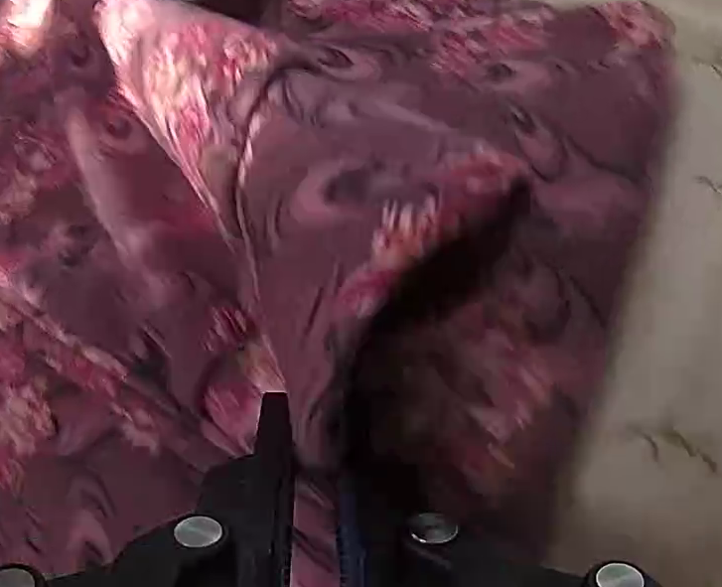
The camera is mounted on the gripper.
Tell which is farther away: the point at column 48, row 289 or the point at column 589, row 224.

the point at column 48, row 289

Depth reading at the point at column 106, row 262?

around 19.0 cm

Check whether the point at column 118, row 240 lies at a greater depth than the point at column 624, row 331. (Y/N)

Y

